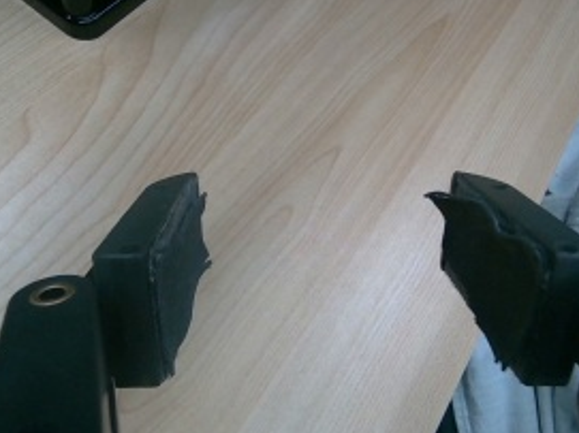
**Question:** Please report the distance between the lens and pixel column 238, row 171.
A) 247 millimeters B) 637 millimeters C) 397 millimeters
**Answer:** A

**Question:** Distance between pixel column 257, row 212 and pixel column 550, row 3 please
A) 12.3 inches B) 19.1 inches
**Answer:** A

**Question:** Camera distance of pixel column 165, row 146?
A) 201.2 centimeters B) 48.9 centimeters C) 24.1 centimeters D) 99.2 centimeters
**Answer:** C

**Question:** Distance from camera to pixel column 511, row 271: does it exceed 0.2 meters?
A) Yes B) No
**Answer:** B

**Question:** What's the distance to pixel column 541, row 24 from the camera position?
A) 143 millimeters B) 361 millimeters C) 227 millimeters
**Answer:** B

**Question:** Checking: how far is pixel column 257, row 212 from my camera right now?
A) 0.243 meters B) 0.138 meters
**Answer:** A

